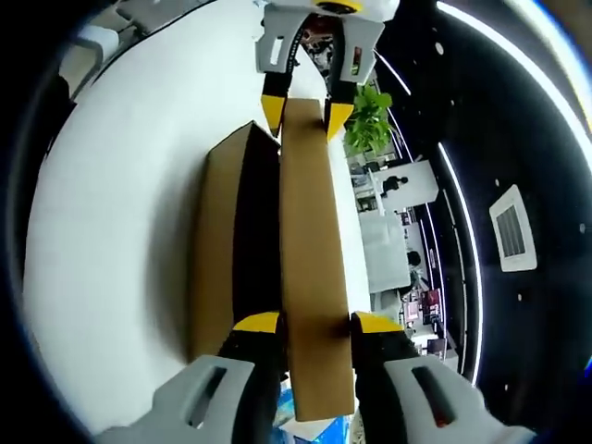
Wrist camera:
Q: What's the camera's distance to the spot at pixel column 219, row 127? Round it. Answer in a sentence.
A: The depth of the spot at pixel column 219, row 127 is 27 cm.
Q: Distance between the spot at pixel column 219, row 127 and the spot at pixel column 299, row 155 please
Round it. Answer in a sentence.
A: The actual distance between the spot at pixel column 219, row 127 and the spot at pixel column 299, row 155 is close to 22 cm.
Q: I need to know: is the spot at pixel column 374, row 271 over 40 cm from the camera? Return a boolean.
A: true
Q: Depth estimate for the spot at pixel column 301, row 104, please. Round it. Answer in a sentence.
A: The camera is separated from the spot at pixel column 301, row 104 by 18 cm.
